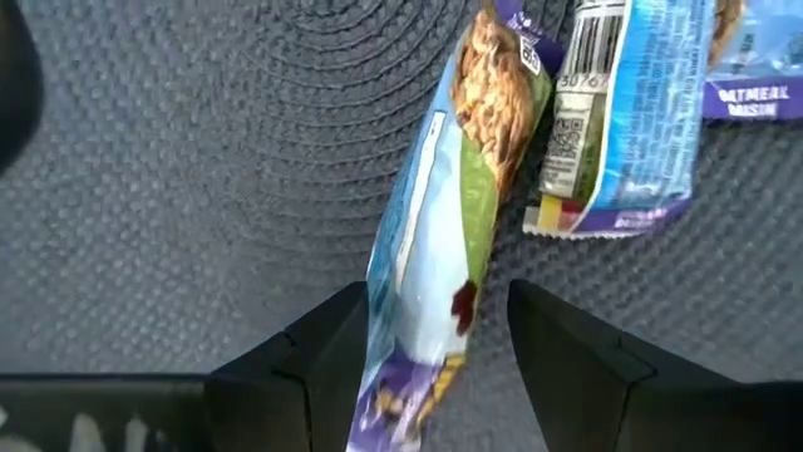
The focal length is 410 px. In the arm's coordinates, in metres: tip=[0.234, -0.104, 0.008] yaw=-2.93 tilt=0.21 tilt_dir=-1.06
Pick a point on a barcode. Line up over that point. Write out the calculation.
Barcode: pixel (594, 45)
Where the gripper would land: (442, 301)
Gap right in the picture ≈ 0.036 m
Gap up in the picture ≈ 0.064 m
Picture right, in the arm's axes = (cos(yaw), sin(yaw)) = (cos(-2.93), sin(-2.93)) = (-0.978, -0.210)
Picture up, in the arm's axes = (-sin(yaw), cos(yaw)) = (0.210, -0.978)
Move = gap right × picture right + gap up × picture up = 0.036 × (-0.978, -0.210) + 0.064 × (0.210, -0.978) = (-0.022, -0.070) m
Target = tip + move = (0.234, -0.104) + (-0.022, -0.070) = (0.212, -0.174) m
Distance to move = √((-0.022)² + (-0.070)²) = 0.073 m
Lined up before the move (within 0.02 m)? 0.073 ≥ 0.02, so no
